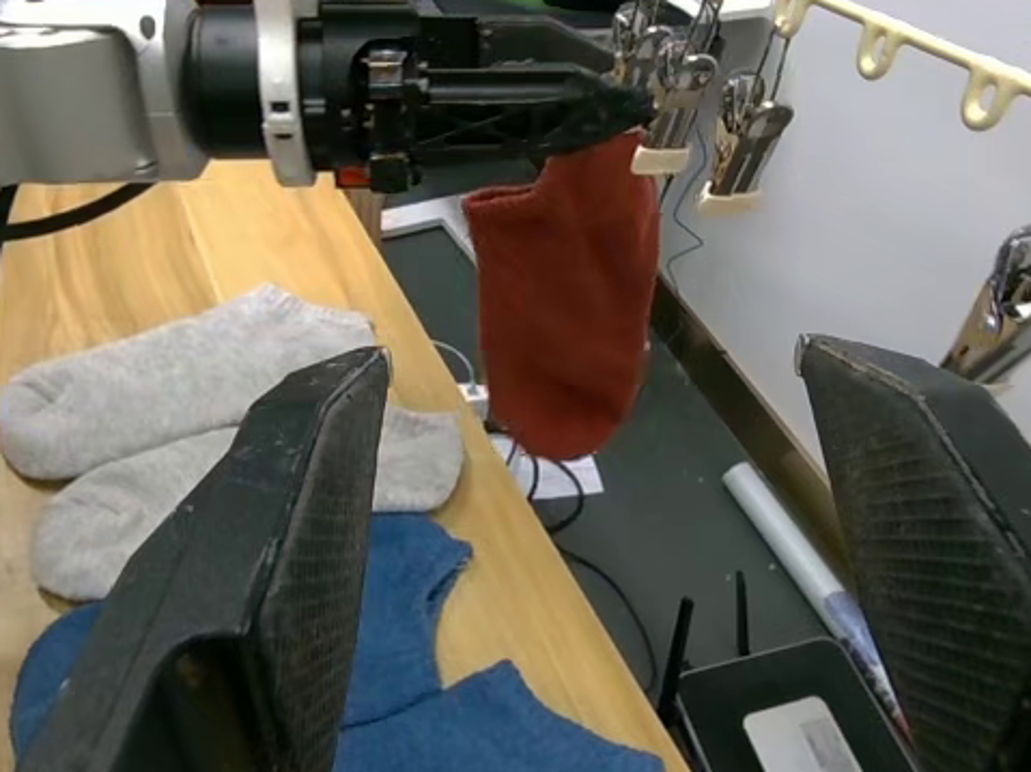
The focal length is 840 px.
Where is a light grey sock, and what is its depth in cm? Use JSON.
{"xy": [78, 411], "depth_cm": 38.5}
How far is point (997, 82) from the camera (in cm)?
22.3
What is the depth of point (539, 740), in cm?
30.9
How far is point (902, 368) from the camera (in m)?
0.085
